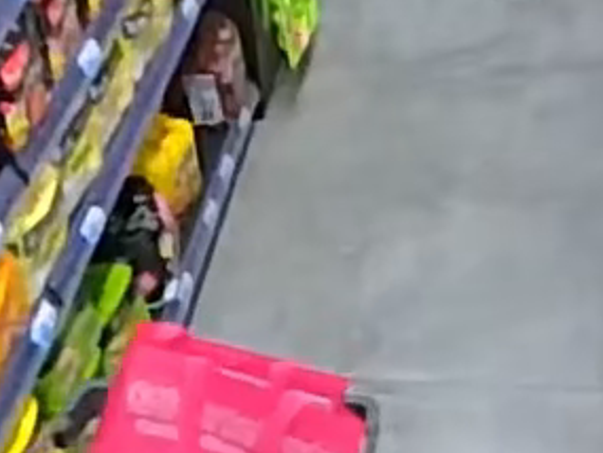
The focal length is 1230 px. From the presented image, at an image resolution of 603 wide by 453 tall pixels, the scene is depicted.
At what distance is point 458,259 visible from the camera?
9.124 feet

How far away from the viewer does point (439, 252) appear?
278.8 centimetres

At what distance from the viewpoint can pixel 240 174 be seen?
115.01 inches

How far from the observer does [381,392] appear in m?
2.40

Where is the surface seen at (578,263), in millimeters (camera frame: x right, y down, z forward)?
(624, 83, 2742)

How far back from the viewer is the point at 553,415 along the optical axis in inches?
89.94

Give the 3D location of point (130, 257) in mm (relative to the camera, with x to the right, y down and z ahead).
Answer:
(-318, 59, 2320)

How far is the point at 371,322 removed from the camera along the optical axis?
8.464 ft

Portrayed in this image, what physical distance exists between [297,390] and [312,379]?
0.074ft

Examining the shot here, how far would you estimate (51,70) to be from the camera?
75.57 inches

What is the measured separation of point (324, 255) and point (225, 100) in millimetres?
446

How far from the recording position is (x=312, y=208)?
2.90m

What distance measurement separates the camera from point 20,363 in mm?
1805

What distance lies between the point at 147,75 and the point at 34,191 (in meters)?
0.59

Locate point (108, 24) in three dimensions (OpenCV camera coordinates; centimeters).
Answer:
(-33.2, -34.8, 219.5)
